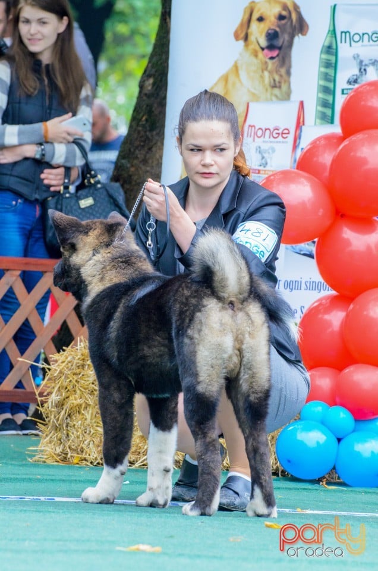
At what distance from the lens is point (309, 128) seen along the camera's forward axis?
39.4ft

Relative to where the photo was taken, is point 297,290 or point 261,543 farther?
point 297,290

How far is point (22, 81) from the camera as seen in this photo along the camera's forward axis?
12336 mm

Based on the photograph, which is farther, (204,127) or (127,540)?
(204,127)

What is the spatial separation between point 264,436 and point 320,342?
378cm

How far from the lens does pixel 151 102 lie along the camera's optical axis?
1469cm

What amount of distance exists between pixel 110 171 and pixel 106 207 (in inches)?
180

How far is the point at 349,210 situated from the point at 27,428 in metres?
4.16

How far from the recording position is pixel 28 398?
12781mm

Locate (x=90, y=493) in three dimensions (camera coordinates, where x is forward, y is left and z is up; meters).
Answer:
(6.76, 0.38, -0.81)

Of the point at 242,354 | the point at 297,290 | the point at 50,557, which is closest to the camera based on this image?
the point at 50,557

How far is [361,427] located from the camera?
31.4 ft

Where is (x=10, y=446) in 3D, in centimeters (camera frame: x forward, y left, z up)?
(1127, 115, -104)

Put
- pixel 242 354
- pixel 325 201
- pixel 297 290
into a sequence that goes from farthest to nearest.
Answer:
pixel 297 290, pixel 325 201, pixel 242 354

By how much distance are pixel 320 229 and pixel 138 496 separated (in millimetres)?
3027

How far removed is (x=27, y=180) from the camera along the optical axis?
12.3 m

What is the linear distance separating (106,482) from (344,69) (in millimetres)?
5762

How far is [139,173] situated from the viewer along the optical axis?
47.7 ft

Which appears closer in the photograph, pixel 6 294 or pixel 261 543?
pixel 261 543

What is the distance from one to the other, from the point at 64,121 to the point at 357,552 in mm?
7731

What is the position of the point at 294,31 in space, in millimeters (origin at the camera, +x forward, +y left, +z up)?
(12086, -729, 1752)

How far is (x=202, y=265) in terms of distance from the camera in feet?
19.9

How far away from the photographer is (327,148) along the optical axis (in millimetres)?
10133
